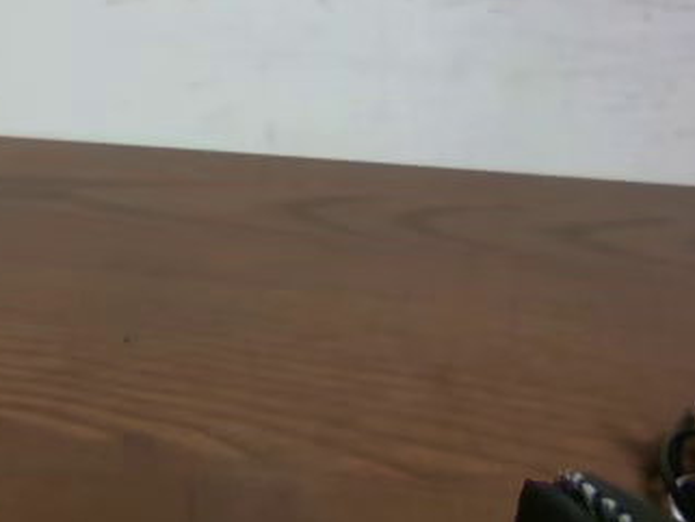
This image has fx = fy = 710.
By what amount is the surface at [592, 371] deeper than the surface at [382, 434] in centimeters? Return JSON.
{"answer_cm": 6.3}
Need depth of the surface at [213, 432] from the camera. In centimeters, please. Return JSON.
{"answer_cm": 33.0}
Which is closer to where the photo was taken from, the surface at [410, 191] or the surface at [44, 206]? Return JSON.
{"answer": "surface at [44, 206]"}
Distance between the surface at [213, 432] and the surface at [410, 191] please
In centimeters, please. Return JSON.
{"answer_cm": 30.8}
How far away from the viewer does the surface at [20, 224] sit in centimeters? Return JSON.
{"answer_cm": 47.9}
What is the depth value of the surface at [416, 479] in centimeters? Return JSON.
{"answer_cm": 32.4}
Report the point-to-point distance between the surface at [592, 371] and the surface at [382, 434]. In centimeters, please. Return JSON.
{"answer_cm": 13.2}
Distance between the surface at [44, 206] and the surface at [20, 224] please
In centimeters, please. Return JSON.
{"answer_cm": 3.0}
